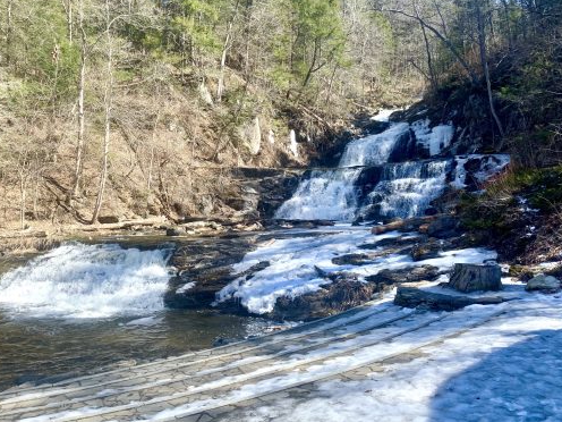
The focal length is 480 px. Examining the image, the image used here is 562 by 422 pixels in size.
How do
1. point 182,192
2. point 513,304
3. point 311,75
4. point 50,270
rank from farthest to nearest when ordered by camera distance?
point 311,75 > point 182,192 > point 50,270 > point 513,304

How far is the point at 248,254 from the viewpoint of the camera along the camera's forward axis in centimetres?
1365

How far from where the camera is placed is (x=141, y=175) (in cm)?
2357

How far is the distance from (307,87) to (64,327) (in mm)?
29853

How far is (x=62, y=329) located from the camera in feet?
32.2

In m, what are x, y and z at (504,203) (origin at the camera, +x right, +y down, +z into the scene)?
(5.25, -0.17, 11.44)

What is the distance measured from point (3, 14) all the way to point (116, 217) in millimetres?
11744

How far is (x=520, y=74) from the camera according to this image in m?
23.8

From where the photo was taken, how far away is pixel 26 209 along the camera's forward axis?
777 inches

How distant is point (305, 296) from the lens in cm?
1008

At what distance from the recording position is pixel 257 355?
538 cm

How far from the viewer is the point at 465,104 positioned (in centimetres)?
2607

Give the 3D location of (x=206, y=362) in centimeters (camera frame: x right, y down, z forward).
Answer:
(-82, 167, 532)

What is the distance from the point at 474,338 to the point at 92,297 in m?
10.3

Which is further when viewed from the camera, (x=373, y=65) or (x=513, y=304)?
(x=373, y=65)

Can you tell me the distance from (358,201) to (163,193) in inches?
369

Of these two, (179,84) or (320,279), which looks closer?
(320,279)

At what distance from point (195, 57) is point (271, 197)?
11858 mm

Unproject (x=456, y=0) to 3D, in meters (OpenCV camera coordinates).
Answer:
(12.29, -14.77, 34.09)

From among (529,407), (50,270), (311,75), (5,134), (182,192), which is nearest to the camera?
(529,407)

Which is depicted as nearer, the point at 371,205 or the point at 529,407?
the point at 529,407

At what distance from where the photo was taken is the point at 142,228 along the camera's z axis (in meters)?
19.9

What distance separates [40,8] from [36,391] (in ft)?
78.7
